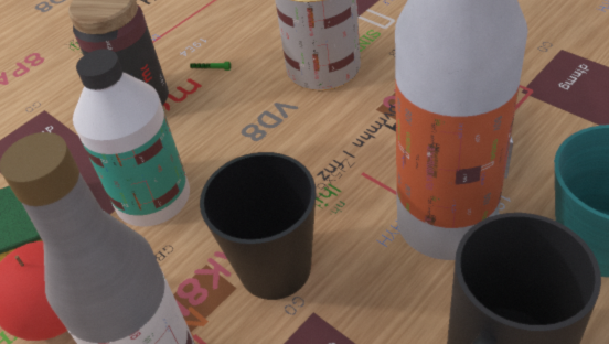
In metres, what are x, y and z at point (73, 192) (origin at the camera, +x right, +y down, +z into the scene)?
(-0.106, 0.009, 0.307)

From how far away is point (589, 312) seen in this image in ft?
1.178

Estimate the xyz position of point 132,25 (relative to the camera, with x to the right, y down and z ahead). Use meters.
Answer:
(-0.150, -0.128, 0.581)

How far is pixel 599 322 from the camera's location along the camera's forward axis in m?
0.467

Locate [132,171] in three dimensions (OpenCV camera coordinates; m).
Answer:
(-0.131, -0.001, 0.512)

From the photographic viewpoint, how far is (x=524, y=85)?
24.68 inches

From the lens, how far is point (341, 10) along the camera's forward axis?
23.05 inches

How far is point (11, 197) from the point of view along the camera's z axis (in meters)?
0.565

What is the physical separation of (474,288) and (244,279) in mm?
159

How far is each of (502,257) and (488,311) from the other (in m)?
0.078

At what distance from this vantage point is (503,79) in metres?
0.386

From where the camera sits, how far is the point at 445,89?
387 millimetres

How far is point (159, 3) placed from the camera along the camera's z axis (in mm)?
782

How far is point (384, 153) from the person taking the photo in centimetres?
58.9
